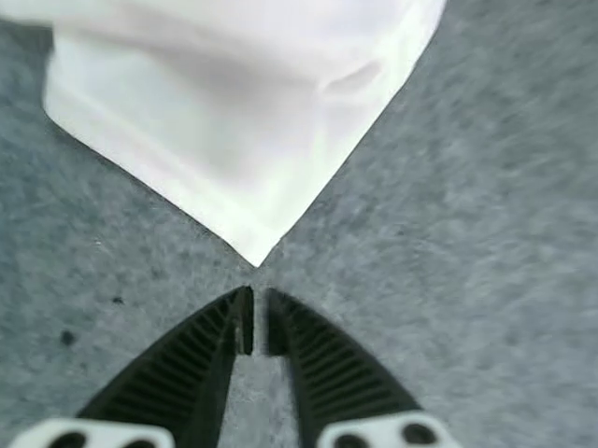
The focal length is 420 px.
Depth reading at the spot at pixel (523, 346) in cm? Tell me briefly.
Depth: 18.7cm.
how far is it the spot at pixel (385, 395) to the spot at pixel (27, 183)
Measure in cm. Tell me briefly.
It's about 15.3cm.
Compute the depth of the spot at pixel (27, 183) in camera coordinates. Measure in cm. Tell me briefly.
Somewhere near 16.5cm.
Find the distance between the spot at pixel (264, 393) and the camera. Measure in cm. Tell me briefly.
I'd estimate 18.5cm.
Is the gap between the camera and the spot at pixel (112, 200) smaller than 34cm? Answer yes or no.
Yes
From the camera's point of view, is the spot at pixel (385, 395) more than 4cm away? Answer yes or no.
Yes
